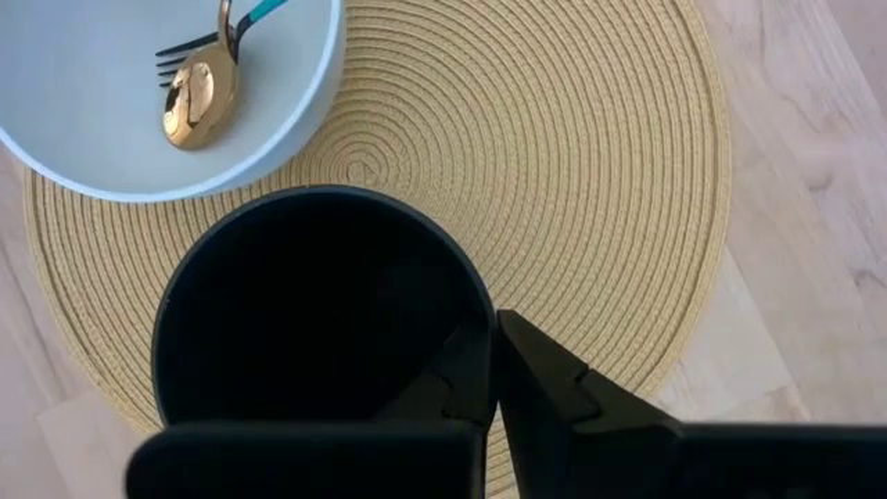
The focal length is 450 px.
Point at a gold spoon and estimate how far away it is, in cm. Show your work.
Pixel: (201, 96)
Endpoints: (181, 149), (228, 31)
Size in the image = sqrt((228 - 181)^2 + (149 - 31)^2) = 127 px
Real size ≈ 6.0 cm
Depth = focal length * real size / size in the image = 450 * 6.0 / 127 = 21.3 cm
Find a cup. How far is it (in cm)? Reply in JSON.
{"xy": [325, 290], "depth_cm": 15.9}
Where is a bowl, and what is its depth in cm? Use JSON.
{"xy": [81, 96], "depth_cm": 20.0}
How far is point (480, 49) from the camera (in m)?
0.226
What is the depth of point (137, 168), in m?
0.199
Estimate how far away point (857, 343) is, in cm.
21.6
